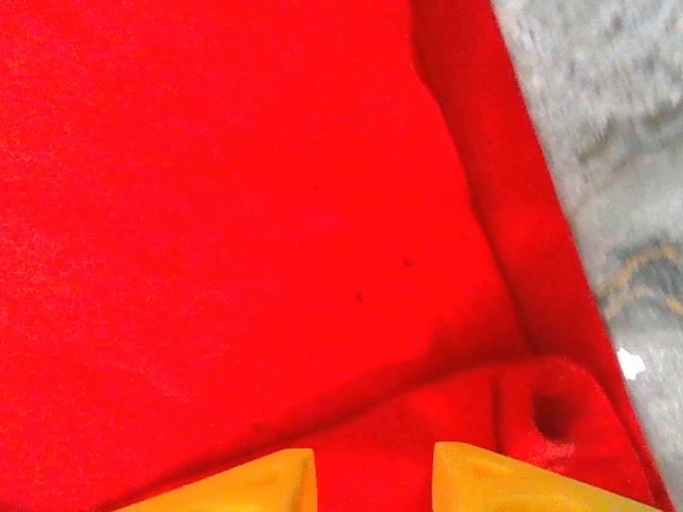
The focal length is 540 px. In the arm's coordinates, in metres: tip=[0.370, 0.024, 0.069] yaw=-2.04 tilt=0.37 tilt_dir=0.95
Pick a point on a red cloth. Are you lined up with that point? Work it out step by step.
Red cloth: pixel (246, 218)
Going straight down, the gripper lands at: (446, 328)
Offset right in the image ≈ -0.057 m
Offset up in the image ≈ 0.025 m
Image right, in the arm's axes = (cos(yaw), sin(yaw)) = (cos(-2.04), sin(-2.04)) = (-0.452, -0.892)
Image up, in the arm's axes = (-sin(yaw), cos(yaw)) = (0.892, -0.452)
Move = offset right · image right + offset up · image up = -0.057 · (-0.452, -0.892) + 0.025 · (0.892, -0.452) = (0.048, 0.040) m
New position = tip + move = (0.370, 0.024) + (0.048, 0.040) = (0.418, 0.064) m
Distance to move = √(0.048² + 0.040²) = 0.062 m
Lined up (within 0.02 m)? 0.062 ≥ 0.02, so no
